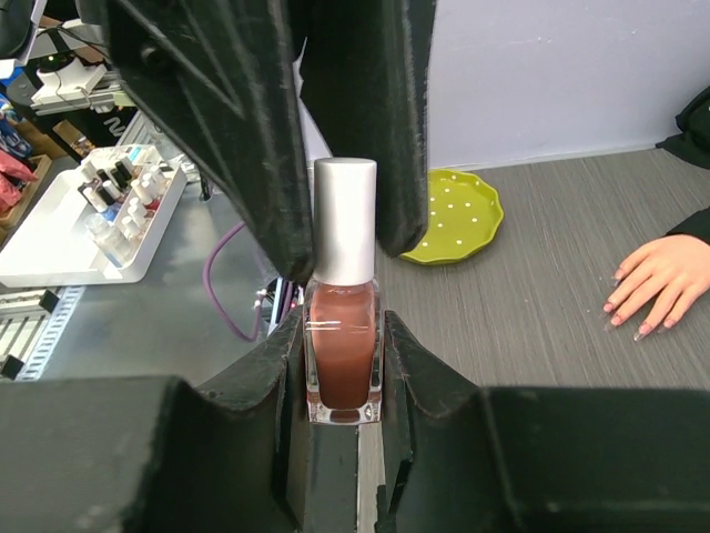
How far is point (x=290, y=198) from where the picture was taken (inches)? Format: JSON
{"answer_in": 4}
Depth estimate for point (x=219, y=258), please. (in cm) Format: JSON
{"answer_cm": 71}
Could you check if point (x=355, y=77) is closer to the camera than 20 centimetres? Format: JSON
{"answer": true}
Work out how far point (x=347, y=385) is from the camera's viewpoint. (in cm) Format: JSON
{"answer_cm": 11}
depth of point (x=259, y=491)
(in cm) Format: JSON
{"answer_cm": 6}
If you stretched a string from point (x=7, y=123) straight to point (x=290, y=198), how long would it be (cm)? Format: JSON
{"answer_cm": 303}
